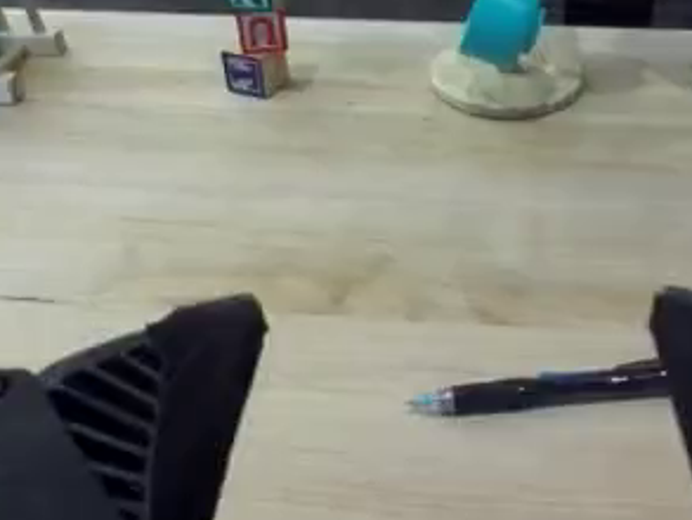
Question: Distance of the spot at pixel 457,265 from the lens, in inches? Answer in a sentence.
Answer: In this image, the depth of the spot at pixel 457,265 is roughly 16.9 inches.

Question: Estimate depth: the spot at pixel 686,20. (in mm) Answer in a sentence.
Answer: The z-distance from the camera to the spot at pixel 686,20 is 2230 millimetres.

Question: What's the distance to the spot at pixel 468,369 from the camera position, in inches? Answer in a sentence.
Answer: Along the camera's viewing axis, the spot at pixel 468,369 is 14.8 inches out.

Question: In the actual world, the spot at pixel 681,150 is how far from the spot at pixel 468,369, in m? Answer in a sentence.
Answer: The real-world distance between the spot at pixel 681,150 and the spot at pixel 468,369 is approximately 0.214 metres.

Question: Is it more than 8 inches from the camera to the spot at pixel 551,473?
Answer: yes

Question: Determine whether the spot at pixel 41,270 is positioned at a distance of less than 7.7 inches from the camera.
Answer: no

